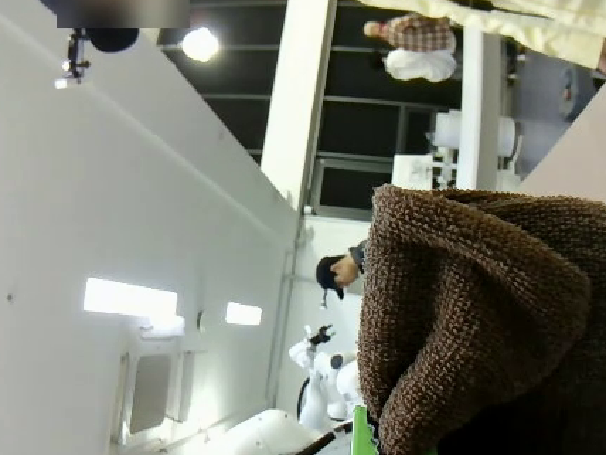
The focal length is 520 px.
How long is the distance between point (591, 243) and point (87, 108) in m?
2.585

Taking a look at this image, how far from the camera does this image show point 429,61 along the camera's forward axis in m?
5.458

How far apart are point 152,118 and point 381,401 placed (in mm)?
3106

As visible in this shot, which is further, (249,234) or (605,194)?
(249,234)

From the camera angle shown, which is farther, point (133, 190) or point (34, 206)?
point (133, 190)

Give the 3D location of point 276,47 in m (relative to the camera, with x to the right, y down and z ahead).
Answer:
(-0.324, -2.316, 6.381)

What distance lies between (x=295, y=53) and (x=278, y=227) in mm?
2323

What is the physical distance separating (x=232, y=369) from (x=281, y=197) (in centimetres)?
204.3

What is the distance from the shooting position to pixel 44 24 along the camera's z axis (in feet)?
6.311

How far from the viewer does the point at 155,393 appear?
3.187 m

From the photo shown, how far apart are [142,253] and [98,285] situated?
1.552 ft

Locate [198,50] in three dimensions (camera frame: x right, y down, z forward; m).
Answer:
(-1.026, -1.794, 4.937)

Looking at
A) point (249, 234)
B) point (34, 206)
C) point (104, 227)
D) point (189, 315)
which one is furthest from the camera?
point (249, 234)

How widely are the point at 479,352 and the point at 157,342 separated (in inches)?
131.12

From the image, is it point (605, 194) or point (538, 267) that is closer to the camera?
point (538, 267)

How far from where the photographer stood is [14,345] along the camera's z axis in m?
1.934

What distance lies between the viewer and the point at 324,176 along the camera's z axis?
6340 millimetres

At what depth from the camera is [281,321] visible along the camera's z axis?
19.098 feet

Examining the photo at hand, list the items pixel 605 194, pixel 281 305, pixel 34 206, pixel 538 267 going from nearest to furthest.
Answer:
pixel 538 267 → pixel 605 194 → pixel 34 206 → pixel 281 305

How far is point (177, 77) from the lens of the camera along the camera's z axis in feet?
10.758

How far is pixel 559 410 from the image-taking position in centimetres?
11.6

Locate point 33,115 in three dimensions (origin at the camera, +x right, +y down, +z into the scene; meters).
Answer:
(-1.144, -0.505, 1.982)

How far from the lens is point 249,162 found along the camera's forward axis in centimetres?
477.6
